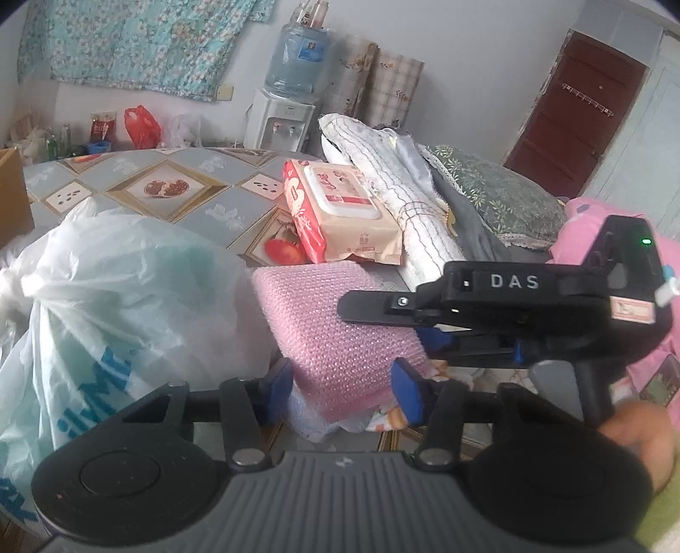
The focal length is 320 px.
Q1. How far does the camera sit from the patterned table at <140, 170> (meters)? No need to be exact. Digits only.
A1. 0.36

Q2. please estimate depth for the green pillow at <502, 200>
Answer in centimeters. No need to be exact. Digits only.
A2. 54

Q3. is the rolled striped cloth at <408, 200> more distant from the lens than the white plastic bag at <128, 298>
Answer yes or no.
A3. Yes.

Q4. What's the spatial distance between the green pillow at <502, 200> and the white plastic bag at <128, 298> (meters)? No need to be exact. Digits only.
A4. 0.60

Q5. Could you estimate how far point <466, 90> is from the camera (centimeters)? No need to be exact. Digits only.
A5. 171

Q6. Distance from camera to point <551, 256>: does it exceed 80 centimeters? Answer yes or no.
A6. No.

